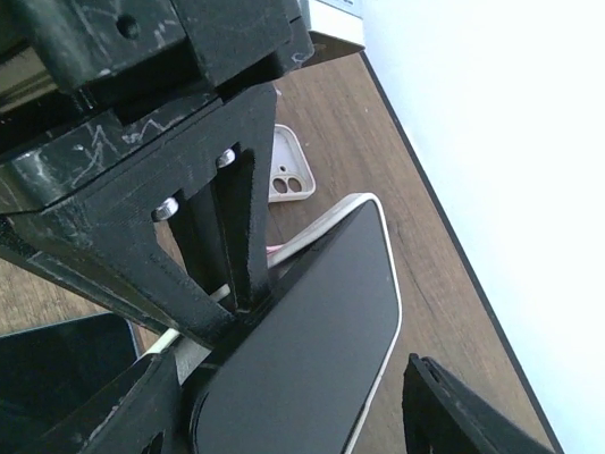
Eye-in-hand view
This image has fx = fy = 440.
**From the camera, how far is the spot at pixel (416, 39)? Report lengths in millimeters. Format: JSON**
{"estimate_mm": 544}

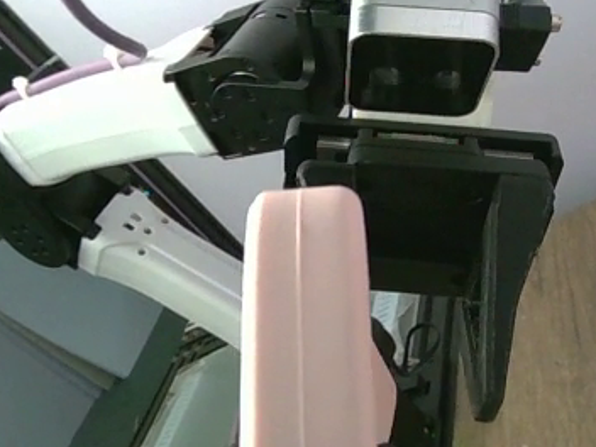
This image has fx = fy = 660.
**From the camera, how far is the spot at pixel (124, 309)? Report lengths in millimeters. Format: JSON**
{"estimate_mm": 3600}

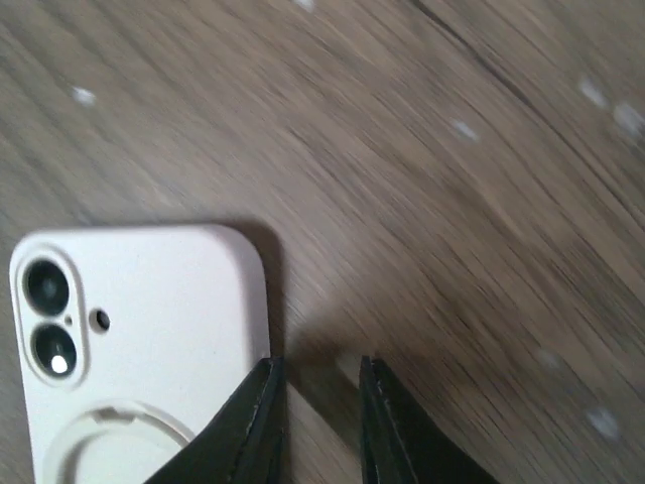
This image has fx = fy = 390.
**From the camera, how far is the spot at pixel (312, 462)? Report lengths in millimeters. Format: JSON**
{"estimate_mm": 106}

